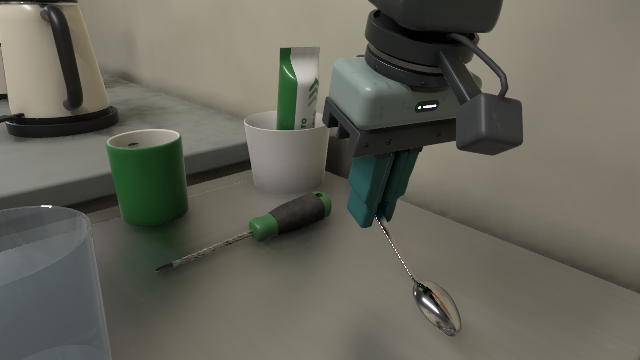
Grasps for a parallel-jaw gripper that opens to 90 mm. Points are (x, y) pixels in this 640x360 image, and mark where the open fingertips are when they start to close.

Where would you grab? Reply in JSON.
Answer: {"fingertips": [[242, 230], [263, 247]]}

